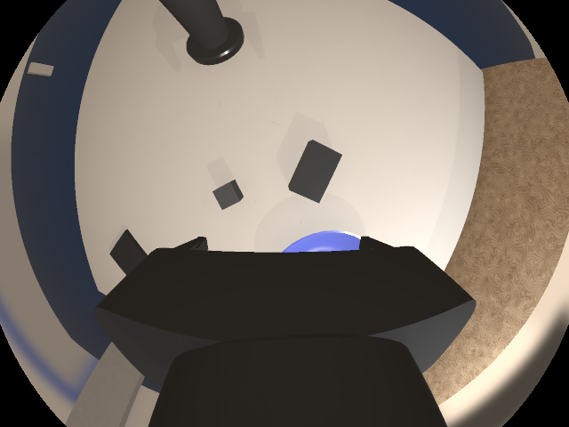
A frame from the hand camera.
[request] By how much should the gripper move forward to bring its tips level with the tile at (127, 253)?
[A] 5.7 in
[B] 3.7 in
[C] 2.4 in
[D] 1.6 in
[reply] A
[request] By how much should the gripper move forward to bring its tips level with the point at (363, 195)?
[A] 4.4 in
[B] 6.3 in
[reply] B
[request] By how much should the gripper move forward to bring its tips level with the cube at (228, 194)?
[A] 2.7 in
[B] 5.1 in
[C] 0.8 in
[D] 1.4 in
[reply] B
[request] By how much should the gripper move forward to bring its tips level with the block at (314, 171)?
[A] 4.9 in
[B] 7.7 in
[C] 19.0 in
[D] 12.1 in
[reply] A
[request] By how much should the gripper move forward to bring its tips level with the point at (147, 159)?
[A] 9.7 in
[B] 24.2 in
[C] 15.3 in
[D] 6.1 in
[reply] D
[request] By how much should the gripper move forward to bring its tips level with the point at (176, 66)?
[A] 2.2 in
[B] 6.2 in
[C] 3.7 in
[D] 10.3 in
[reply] B
